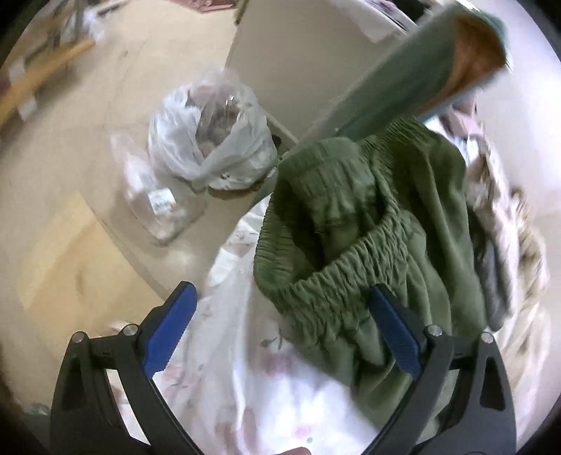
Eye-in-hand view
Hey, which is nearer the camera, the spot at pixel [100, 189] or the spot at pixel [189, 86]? The spot at pixel [100, 189].
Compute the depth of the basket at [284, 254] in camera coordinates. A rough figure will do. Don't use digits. No basket in this image.
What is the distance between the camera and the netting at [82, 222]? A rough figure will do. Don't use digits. No netting in view.
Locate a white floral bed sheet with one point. [242, 336]
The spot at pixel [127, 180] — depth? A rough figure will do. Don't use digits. Forty-two centimetres.
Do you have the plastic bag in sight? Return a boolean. True
